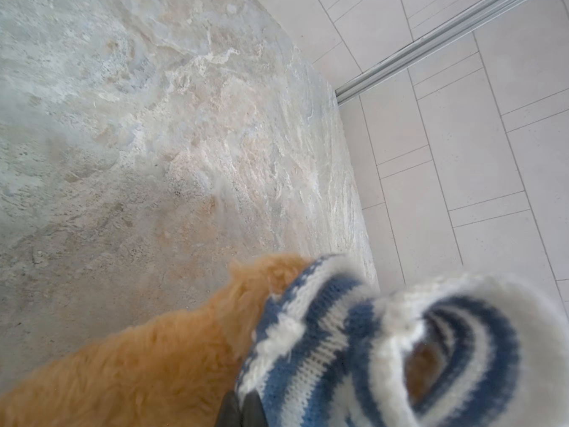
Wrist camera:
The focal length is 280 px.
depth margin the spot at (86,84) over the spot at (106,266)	1.1 in
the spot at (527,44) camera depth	27.9 in
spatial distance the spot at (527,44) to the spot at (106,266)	34.8 in
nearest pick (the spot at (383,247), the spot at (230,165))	The spot at (230,165)
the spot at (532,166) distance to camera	26.6 in
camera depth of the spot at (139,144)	8.9 in
